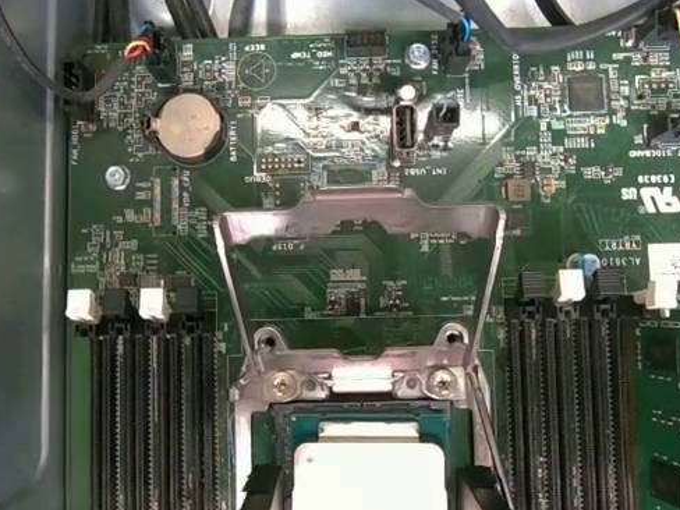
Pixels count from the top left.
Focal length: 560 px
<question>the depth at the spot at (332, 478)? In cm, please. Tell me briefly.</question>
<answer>It's roughly 15.4 cm from the lens.</answer>
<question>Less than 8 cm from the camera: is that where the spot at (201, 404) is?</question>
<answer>no</answer>
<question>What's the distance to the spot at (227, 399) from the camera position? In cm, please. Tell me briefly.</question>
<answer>Around 16.4 cm.</answer>
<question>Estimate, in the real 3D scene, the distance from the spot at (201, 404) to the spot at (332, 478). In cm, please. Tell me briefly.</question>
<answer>I'd say 4.4 cm.</answer>
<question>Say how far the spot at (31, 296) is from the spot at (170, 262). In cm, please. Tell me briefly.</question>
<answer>Approximately 4.0 cm.</answer>
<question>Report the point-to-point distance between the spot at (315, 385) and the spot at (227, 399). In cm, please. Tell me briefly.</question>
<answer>That's roughly 2.7 cm.</answer>
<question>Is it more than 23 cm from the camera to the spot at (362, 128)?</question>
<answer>no</answer>
